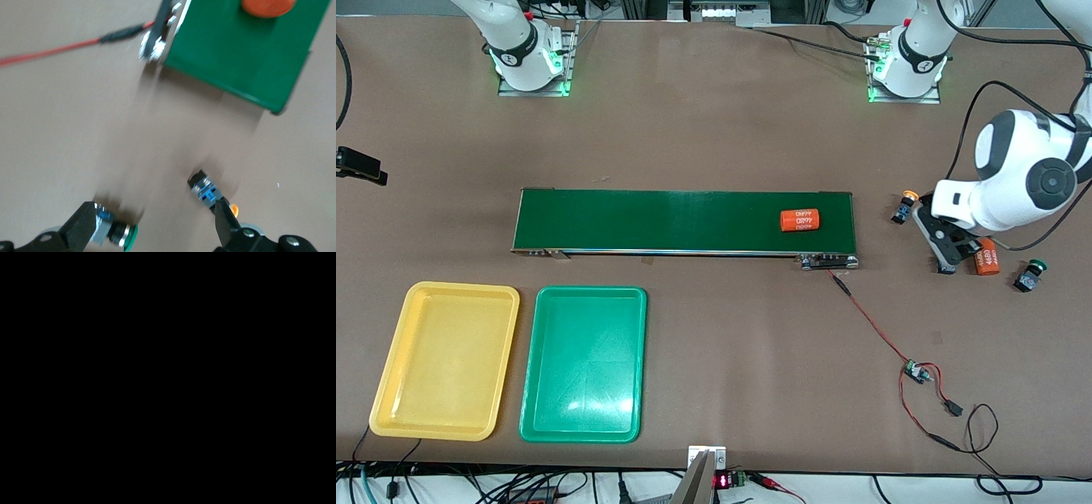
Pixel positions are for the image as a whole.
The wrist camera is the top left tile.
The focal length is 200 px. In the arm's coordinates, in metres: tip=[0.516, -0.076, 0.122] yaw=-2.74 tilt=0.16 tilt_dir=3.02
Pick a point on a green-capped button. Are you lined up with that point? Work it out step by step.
Green-capped button: at (118, 235)
Spot straight below the gripper: (149, 157)
Offset right in the picture: about -0.048 m
Offset up in the picture: about -0.099 m
Picture right, in the arm's axes = (cos(yaw), sin(yaw)) = (cos(-2.74), sin(-2.74)) = (-0.920, -0.391)
Picture up, in the arm's axes = (-sin(yaw), cos(yaw)) = (0.391, -0.920)
Move = offset right * picture right + offset up * picture up = -0.048 * (-0.920, -0.391) + (-0.099) * (0.391, -0.920) = (0.005, 0.110) m
Goal = tip + move = (0.516, -0.076) + (0.005, 0.110) = (0.521, 0.034) m
Distance to move = sqrt(0.005^2 + 0.110^2) = 0.110 m
Lined up (within 0.02 m)? 0.110 >= 0.02, so no
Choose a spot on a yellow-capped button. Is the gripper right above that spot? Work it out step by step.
Yellow-capped button: at (207, 190)
Spot straight below the gripper: (149, 157)
Offset right in the picture: about 0.075 m
Offset up in the picture: about -0.042 m
Picture right, in the arm's axes = (cos(yaw), sin(yaw)) = (cos(-2.74), sin(-2.74)) = (-0.920, -0.391)
Picture up, in the arm's axes = (-sin(yaw), cos(yaw)) = (0.391, -0.920)
Move = offset right * picture right + offset up * picture up = 0.075 * (-0.920, -0.391) + (-0.042) * (0.391, -0.920) = (-0.085, 0.009) m
Goal = tip + move = (0.516, -0.076) + (-0.085, 0.009) = (0.431, -0.067) m
Distance to move = sqrt((-0.085)^2 + 0.009^2) = 0.085 m
Lined up (within 0.02 m)? 0.085 >= 0.02, so no
